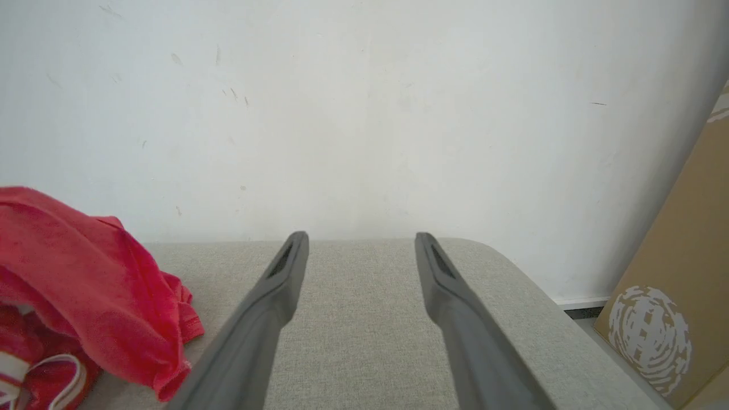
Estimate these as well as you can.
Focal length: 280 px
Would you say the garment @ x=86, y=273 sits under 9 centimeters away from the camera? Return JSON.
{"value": false}
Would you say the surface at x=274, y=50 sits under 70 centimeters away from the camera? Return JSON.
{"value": true}
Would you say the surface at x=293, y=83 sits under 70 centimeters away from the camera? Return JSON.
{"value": true}
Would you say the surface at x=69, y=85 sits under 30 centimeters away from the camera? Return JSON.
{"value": false}
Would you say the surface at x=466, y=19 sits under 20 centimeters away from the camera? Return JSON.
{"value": false}
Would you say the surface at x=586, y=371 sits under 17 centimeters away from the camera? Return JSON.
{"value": false}
